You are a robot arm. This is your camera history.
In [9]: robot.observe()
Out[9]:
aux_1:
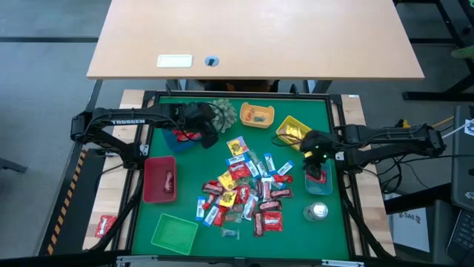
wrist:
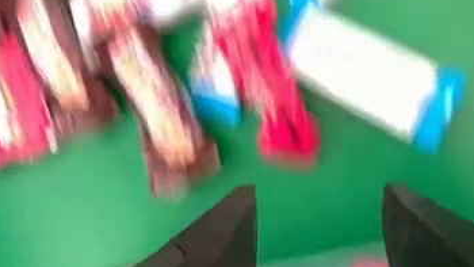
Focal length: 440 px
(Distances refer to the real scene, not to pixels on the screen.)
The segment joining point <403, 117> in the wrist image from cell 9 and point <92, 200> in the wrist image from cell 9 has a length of 188 millimeters.
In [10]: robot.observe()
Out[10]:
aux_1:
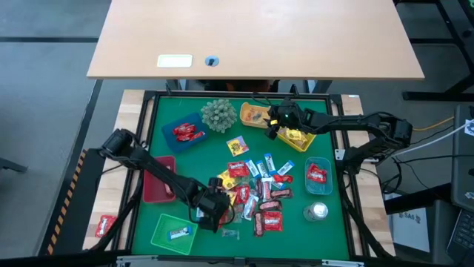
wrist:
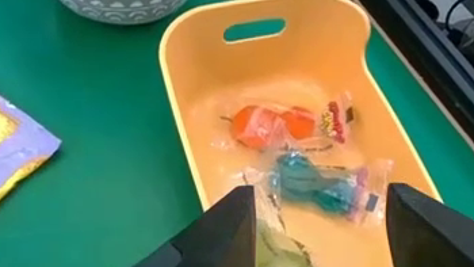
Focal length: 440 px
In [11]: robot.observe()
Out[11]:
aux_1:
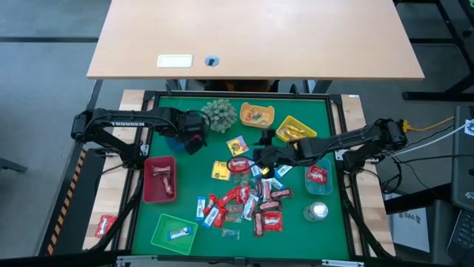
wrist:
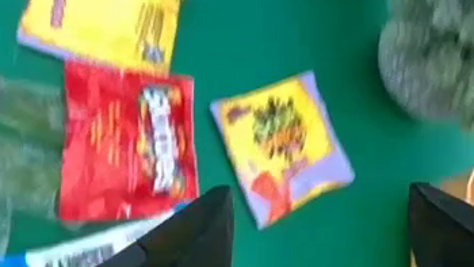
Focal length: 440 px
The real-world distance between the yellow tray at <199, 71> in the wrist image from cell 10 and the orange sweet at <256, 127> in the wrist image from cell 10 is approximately 42 millimeters.
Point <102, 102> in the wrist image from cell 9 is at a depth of 258 millimeters.
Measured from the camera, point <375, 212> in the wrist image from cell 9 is 213 millimeters away.
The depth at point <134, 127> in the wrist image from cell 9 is 265 millimeters.
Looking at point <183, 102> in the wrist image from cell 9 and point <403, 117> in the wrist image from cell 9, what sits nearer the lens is point <403, 117> in the wrist image from cell 9.
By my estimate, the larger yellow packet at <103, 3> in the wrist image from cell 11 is 255 millimeters from the camera.
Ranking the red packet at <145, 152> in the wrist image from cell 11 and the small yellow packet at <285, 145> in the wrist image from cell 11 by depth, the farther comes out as the small yellow packet.
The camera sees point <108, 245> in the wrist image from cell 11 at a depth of 220 millimeters.
